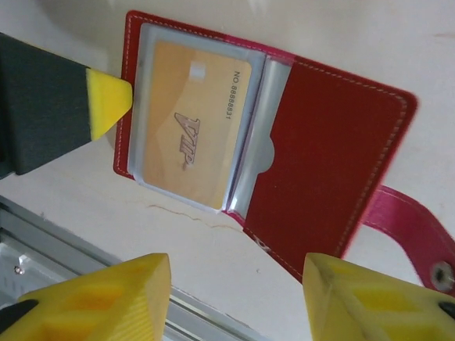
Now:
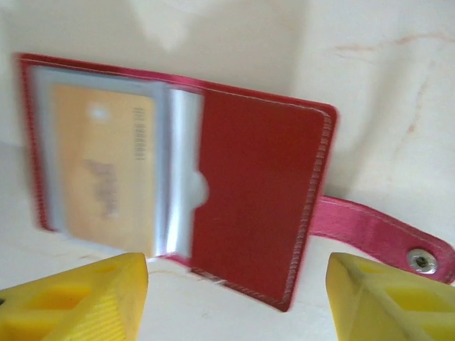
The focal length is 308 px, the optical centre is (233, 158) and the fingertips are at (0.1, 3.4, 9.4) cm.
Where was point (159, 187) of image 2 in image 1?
[237, 147]
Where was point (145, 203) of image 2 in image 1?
[222, 160]
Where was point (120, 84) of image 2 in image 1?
[222, 49]
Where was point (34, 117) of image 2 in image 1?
[132, 69]
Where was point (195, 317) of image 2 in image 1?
[248, 272]
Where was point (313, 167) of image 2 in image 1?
[378, 155]
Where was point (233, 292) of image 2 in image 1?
[274, 261]
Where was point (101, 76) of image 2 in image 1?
[206, 39]
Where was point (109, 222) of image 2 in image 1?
[185, 173]
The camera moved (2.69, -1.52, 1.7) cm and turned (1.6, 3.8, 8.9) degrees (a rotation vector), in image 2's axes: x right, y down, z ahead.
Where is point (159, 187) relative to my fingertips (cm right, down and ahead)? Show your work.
Same point in image 1: (237, 147)
Lens distortion: small
Corrected for the turn = (237, 147) rotated by (-1.6, -3.8, -8.9) degrees = (216, 157)
Shift in x = 216 - 159 = 57 px
Pixels from centre = 216 - 233 = -17 px
Depth = (focal length · move right - pixels from centre · move ahead) / shift = (308 · 2.69 - (-17) · 1.7) / 57 = (828.52 - (-28.9)) / 57 = 857.42 / 57 = 15.0 cm
Right of the camera = (x - centre x) · depth / focal length = (159 - 233) · 15.0 / 308 = -3.6 cm
Down from the camera = (y - centre y) · depth / focal length = (187 - 158) · 15.0 / 308 = 1.4 cm
From the fingertips = (right, down, depth) - fingertips = (-3.6, 1.4, 15.0) - (0.1, 3.4, 9.4) = (-3.7, -2.0, 5.6) cm
If I closed now, would that point be between the fingertips? no
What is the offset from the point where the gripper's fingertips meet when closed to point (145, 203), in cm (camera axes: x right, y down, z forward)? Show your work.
Same point in image 1: (222, 160)
Lens distortion: small
Corrected for the turn = (222, 160) rotated by (-1.6, -3.8, -8.9) degrees = (203, 172)
Shift in x = 203 - 145 = 58 px
Pixels from centre = 203 - 233 = -30 px
Depth = (focal length · move right - pixels from centre · move ahead) / shift = (308 · 2.69 - (-30) · 1.7) / 58 = (828.52 - (-51)) / 58 = 879.52 / 58 = 15.2 cm
Right of the camera = (x - centre x) · depth / focal length = (145 - 233) · 15.2 / 308 = -4.3 cm
Down from the camera = (y - centre y) · depth / focal length = (203 - 158) · 15.2 / 308 = 2.2 cm
From the fingertips = (right, down, depth) - fingertips = (-4.3, 2.2, 15.2) - (0.1, 3.4, 9.4) = (-4.4, -1.2, 5.8) cm
If I closed now, would that point be between the fingertips? no
